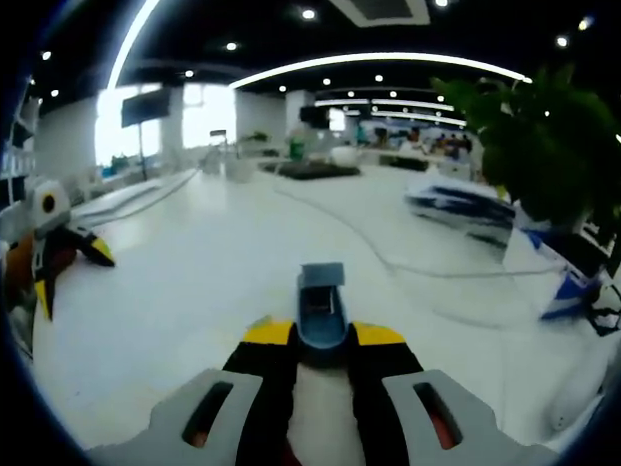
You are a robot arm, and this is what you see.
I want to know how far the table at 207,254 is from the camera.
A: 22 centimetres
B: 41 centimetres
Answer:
A
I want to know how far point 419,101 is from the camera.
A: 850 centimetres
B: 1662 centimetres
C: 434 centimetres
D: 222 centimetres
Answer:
C
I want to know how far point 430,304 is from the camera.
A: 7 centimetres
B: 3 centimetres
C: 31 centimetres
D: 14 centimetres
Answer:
D
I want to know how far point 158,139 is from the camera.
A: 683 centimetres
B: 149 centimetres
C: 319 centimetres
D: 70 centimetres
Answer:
C
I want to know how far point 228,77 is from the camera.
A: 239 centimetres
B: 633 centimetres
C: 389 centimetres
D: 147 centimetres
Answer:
C
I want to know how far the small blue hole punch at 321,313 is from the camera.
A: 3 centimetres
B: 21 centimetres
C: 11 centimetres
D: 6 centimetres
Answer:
C
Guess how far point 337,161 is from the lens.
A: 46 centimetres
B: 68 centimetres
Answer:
B
